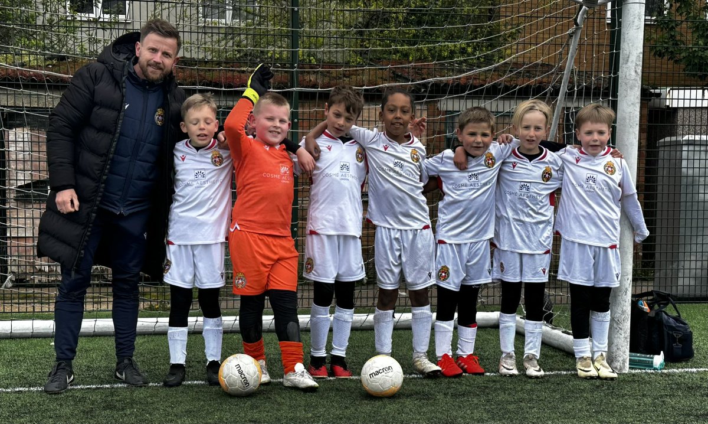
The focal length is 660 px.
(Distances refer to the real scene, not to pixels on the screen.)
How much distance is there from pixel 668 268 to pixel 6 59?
24.9 feet

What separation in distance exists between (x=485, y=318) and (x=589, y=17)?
281cm

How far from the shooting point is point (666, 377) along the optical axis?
445 cm

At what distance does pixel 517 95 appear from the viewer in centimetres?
674

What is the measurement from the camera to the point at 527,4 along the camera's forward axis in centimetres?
704

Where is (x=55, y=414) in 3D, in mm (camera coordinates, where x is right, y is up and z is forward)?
(-1604, -1088, 3549)

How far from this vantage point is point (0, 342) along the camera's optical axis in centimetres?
551

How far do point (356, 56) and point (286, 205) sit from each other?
120 inches

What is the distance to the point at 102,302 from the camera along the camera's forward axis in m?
6.66

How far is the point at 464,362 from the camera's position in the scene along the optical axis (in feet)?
15.0

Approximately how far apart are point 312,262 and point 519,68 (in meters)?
3.07

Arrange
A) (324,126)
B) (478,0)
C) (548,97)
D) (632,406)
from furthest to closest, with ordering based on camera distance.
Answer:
(478,0) > (548,97) > (324,126) > (632,406)

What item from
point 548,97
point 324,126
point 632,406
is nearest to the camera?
point 632,406

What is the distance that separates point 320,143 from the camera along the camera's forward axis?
4438mm

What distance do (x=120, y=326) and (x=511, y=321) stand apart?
102 inches

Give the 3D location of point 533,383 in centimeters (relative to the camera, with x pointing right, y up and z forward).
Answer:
(116, -111, 430)

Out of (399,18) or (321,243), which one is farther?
(399,18)

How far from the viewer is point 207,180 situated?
4.21 m

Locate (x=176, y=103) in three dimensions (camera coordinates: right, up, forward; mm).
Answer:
(-1154, 709, 4305)

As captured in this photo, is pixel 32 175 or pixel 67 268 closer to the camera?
pixel 67 268

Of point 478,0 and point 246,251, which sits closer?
point 246,251

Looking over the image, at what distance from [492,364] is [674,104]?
5.56 metres

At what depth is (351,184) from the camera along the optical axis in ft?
14.4
